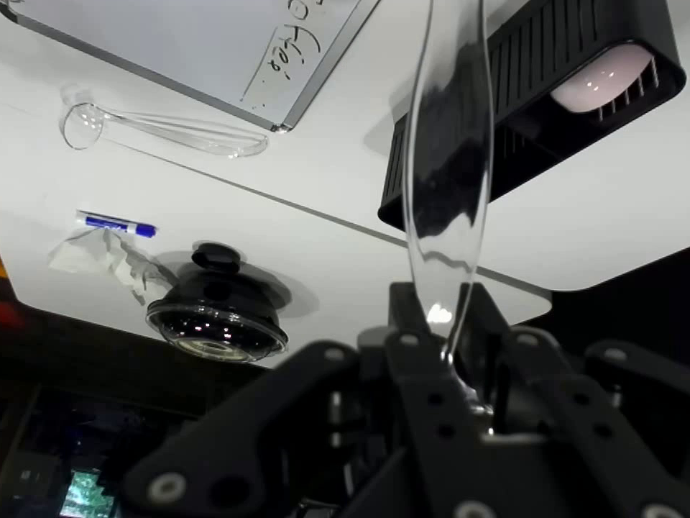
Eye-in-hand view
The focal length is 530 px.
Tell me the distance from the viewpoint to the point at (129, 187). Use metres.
Approx. 0.699 m
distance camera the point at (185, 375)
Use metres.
Approx. 4.418 m
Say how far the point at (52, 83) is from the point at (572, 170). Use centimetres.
Approx. 54.3 cm
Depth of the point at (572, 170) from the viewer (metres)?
Approx. 0.551 m
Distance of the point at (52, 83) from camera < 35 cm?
No
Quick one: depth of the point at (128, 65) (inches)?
Approx. 19.7 in
